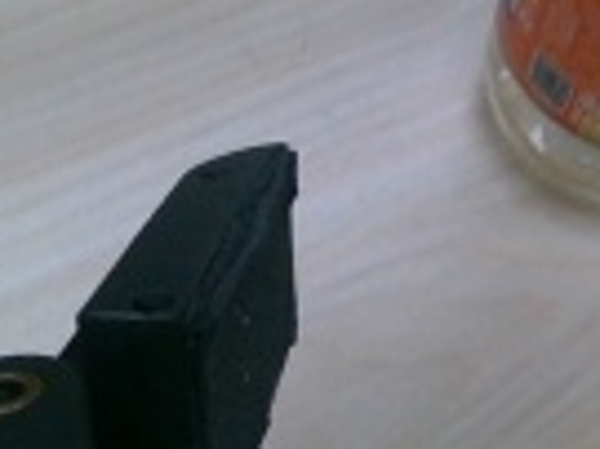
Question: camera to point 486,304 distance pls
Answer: Approximately 198 mm

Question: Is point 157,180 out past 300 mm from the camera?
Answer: No

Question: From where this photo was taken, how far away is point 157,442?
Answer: Approximately 77 mm

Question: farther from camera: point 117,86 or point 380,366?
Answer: Point 117,86

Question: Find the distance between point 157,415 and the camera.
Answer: Approximately 76 mm

